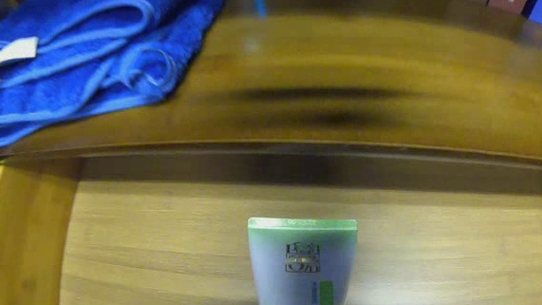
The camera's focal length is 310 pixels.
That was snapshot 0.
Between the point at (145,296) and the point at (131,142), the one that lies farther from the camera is the point at (145,296).
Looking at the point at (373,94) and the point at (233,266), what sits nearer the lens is the point at (373,94).
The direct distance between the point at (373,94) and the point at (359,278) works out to 15 cm.
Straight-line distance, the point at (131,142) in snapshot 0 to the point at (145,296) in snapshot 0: 16 cm.
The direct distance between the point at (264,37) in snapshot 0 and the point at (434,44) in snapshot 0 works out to 10 cm.
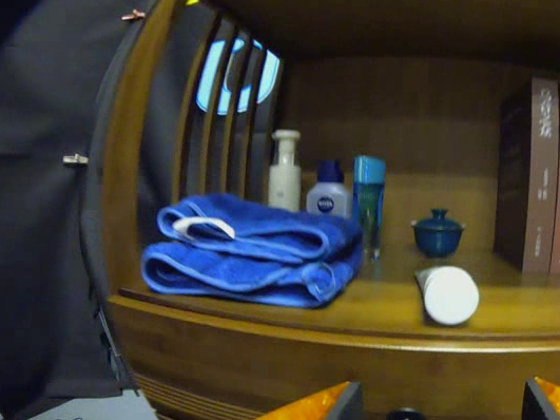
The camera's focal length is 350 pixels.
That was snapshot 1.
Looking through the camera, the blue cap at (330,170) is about 46 cm away.
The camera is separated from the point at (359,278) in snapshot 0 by 20 cm.
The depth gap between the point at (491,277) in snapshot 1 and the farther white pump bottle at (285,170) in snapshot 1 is 16 cm.
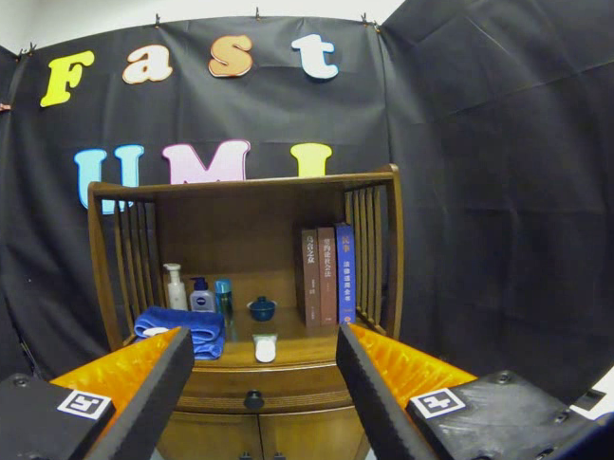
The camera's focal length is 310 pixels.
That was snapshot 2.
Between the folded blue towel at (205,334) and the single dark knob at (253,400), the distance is 18 cm.
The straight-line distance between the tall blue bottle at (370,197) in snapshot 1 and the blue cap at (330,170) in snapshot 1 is 8 cm.
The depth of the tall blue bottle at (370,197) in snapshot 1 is 40 cm.
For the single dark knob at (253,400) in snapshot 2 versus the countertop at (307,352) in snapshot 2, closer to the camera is the single dark knob.
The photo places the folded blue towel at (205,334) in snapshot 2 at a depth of 55 cm.
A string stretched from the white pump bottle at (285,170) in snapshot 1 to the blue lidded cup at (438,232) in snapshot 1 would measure 22 cm.
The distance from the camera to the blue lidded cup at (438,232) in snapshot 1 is 38 cm.
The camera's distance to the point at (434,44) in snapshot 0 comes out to 16 cm.
